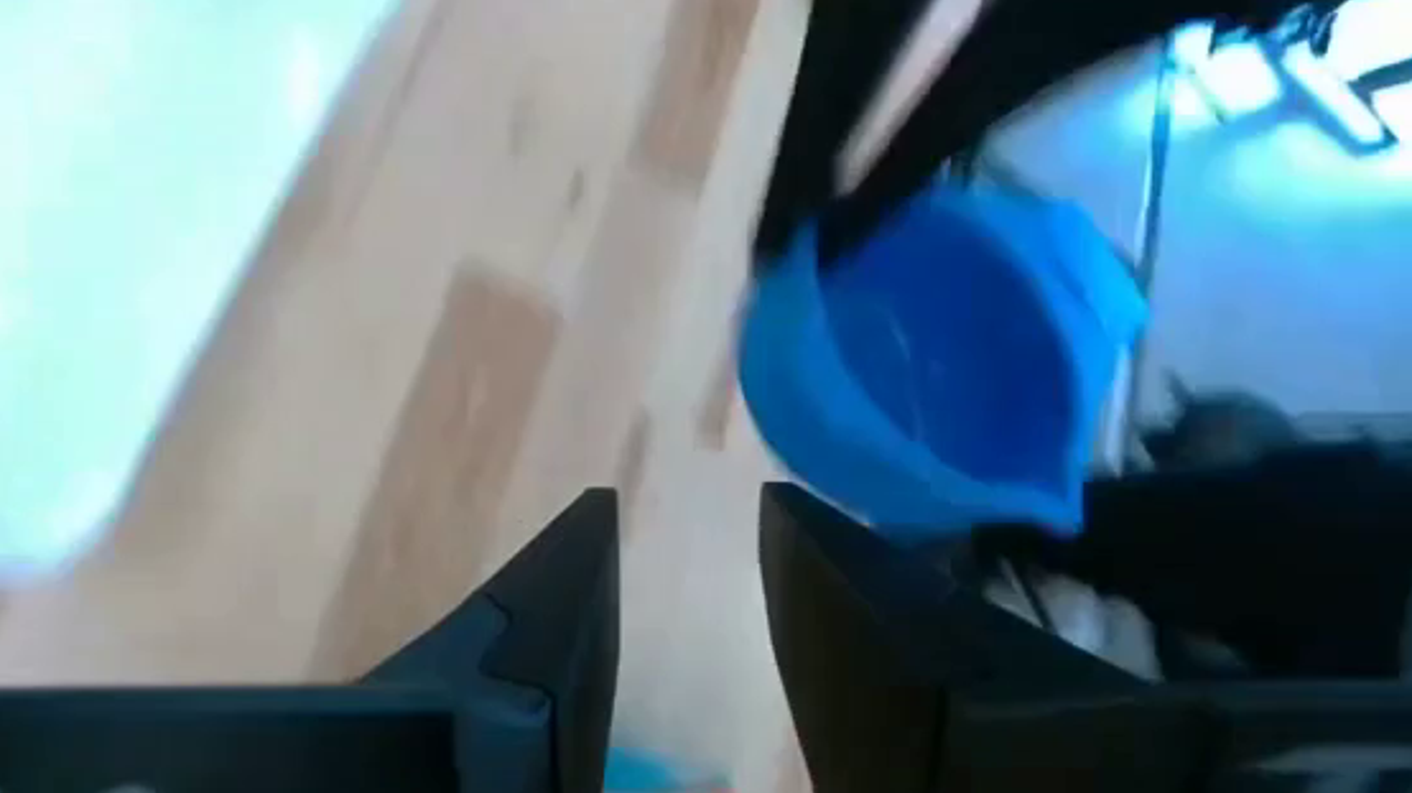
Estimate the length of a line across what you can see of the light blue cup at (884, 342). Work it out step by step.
Real size ≈ 7.0 cm
Endpoints: (749, 301), (1100, 408)
Size in pixels = √((1100 - 749)² + (408 - 301)²) = 367 px
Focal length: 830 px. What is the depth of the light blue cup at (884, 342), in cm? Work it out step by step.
Depth = focal length · real size / size in pixels = 830 · 7.0 / 367 = 15.8 cm
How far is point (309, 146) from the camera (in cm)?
28.8
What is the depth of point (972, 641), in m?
0.06
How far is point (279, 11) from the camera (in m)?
0.29
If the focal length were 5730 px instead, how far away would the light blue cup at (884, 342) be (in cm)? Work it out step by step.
Depth = focal length · real size / size in pixels = 5730 · 7.0 / 367 = 109.3 cm
